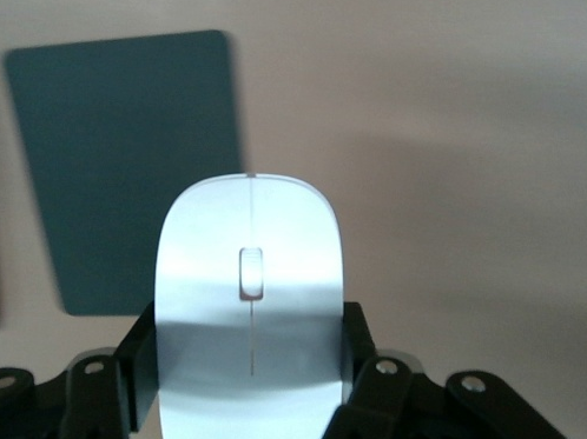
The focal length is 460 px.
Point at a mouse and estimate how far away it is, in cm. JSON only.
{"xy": [250, 266], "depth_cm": 13.6}
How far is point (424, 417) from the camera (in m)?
0.104
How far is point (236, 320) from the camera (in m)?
0.136
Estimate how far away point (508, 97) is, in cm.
28.0
